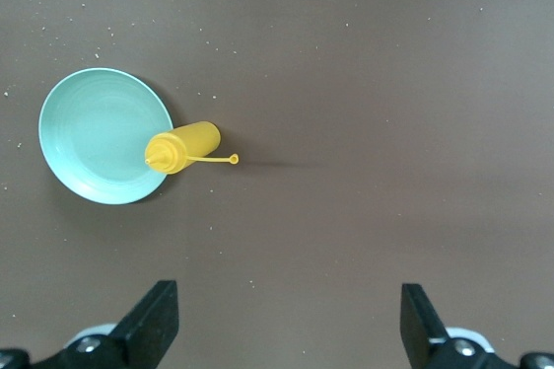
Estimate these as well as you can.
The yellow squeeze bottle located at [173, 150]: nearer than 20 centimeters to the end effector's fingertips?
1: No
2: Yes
1
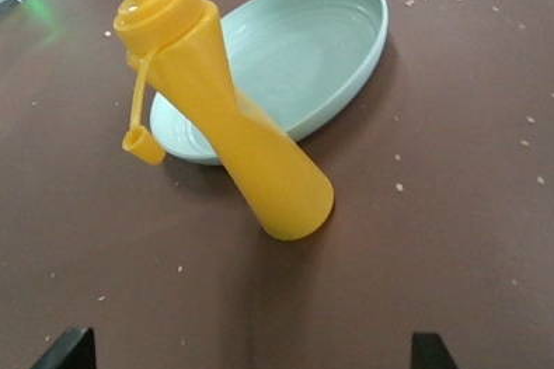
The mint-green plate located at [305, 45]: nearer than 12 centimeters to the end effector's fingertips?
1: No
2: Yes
1
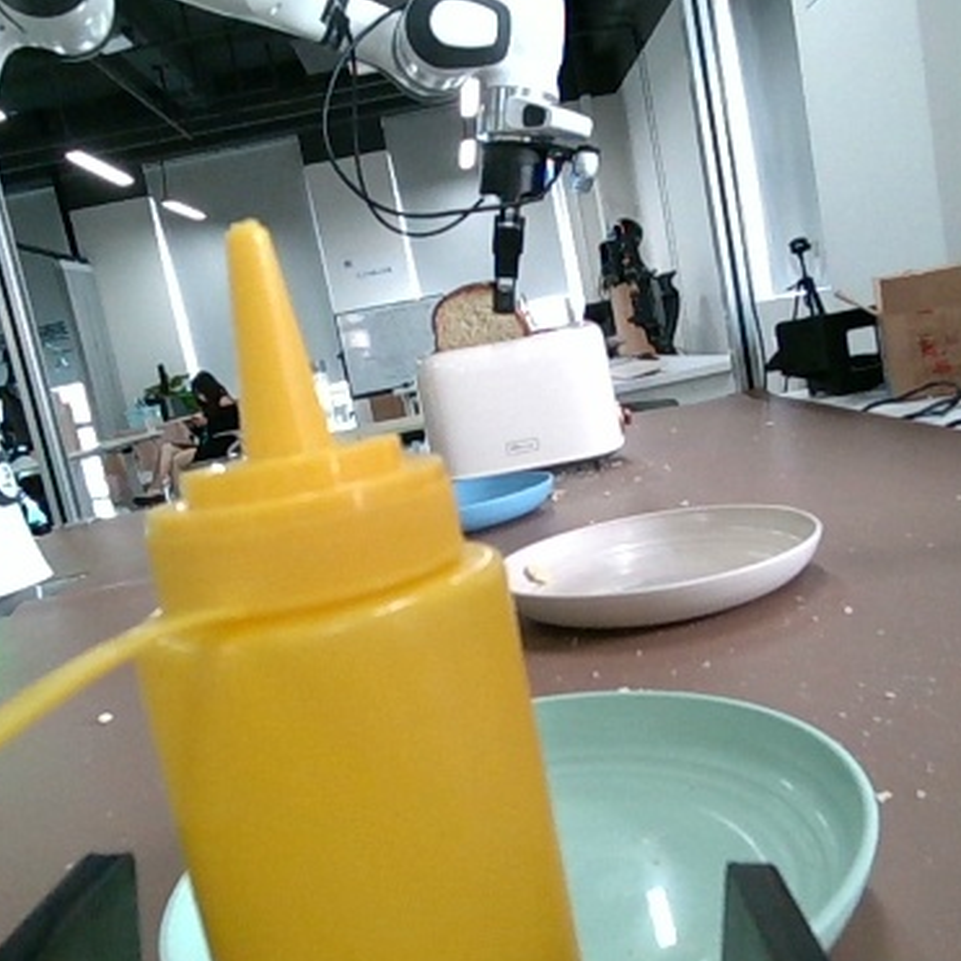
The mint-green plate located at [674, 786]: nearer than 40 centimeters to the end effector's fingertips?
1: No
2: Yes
2
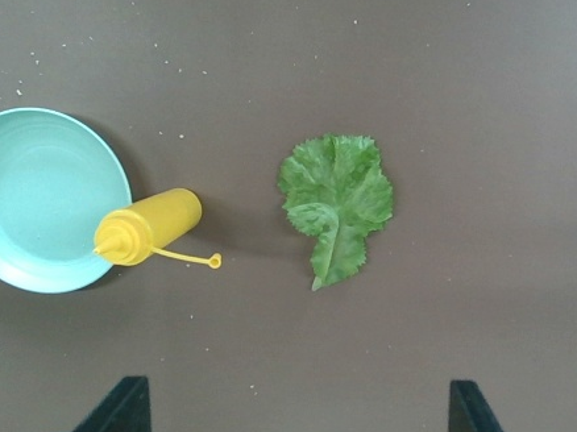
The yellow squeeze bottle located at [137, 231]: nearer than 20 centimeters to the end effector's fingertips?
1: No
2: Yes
1
